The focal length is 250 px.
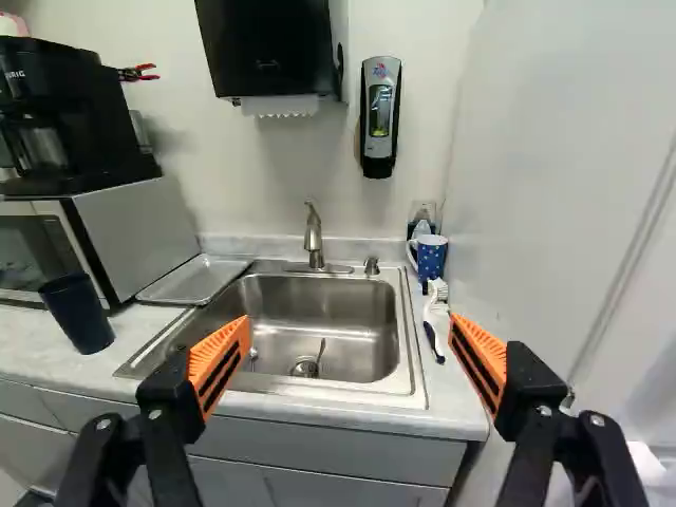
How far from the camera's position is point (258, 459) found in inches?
20.55

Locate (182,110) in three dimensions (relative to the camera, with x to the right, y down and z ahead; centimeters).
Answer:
(-54.9, -51.6, 82.4)

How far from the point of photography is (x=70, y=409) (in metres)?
0.539

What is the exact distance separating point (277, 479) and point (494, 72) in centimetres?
92.2

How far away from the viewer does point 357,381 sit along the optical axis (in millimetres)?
731

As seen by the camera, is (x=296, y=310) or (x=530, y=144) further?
(x=296, y=310)

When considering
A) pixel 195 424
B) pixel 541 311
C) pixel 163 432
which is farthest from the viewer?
pixel 541 311

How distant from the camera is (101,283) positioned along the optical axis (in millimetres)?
636

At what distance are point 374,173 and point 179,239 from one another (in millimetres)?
710

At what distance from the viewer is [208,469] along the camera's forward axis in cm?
55.3

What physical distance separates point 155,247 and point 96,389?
0.434 metres

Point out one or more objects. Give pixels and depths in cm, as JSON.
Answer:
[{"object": "brush", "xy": [435, 306], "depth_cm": 66.5}, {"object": "blue dotted cup", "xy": [432, 257], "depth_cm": 73.2}, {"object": "dark tumbler", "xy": [77, 313], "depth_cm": 52.0}, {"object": "shallow metal tray", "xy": [195, 279], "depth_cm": 85.5}, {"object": "coffee maker", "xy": [69, 117], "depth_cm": 60.1}, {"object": "steel sink", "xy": [396, 394], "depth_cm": 46.2}]

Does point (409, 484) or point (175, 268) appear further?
point (175, 268)

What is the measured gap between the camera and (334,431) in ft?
1.491

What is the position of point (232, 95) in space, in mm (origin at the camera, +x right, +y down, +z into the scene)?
(-273, -404, 592)

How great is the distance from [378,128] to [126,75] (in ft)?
2.405

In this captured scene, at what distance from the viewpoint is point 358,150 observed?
820 millimetres

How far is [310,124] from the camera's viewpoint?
2.635ft
